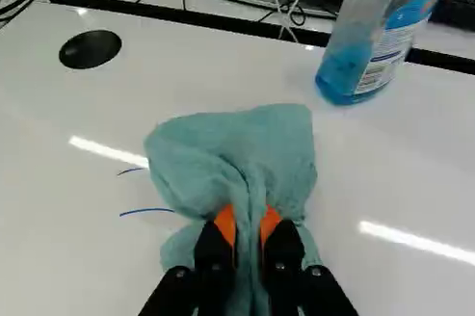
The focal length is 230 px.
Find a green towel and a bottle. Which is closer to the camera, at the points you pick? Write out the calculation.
Green towel: at (243, 146), depth ≈ 17.6 cm
Bottle: at (367, 56), depth ≈ 22.6 cm
Depths: 17.6 < 22.6
Answer: green towel
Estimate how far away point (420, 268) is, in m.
0.201
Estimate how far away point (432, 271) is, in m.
0.200
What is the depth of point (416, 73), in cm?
31.5
